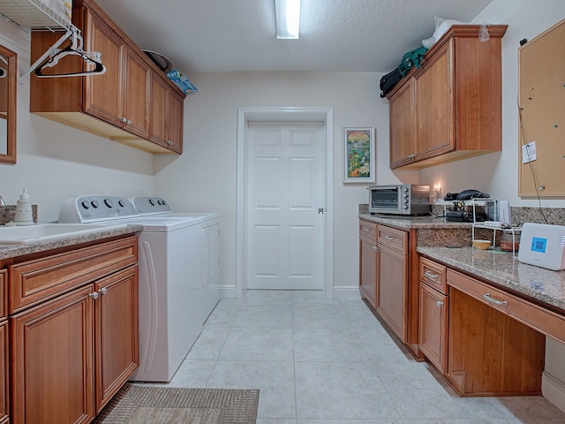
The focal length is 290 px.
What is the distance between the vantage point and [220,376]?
1776 mm

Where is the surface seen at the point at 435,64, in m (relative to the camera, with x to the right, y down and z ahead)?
(1.12, -1.08, 2.12)

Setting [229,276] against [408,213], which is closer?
[408,213]

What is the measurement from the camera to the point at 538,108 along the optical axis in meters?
1.62

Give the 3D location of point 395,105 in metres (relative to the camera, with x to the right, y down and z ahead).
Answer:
(1.13, -1.07, 2.90)

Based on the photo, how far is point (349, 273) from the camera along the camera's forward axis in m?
3.17

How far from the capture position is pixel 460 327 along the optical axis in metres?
1.56

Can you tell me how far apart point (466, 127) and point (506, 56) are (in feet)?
1.66

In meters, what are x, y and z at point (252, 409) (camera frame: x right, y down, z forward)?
(-0.15, 1.03, 1.50)

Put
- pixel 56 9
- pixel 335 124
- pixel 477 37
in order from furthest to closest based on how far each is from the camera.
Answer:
pixel 335 124 → pixel 477 37 → pixel 56 9

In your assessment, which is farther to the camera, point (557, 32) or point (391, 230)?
point (391, 230)

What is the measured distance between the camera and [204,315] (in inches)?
95.7

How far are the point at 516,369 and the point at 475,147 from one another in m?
1.34

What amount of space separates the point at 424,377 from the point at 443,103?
71.5 inches

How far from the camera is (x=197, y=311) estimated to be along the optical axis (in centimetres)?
221

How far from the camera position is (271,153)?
3441mm

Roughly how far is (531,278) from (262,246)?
2.67 m

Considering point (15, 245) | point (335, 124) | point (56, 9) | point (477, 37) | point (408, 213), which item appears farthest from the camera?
point (335, 124)

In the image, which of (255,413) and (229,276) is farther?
(229,276)

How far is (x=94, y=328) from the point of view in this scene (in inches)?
51.0

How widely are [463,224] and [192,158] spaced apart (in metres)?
2.62

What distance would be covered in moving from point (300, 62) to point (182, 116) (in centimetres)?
137

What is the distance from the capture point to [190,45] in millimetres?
2611
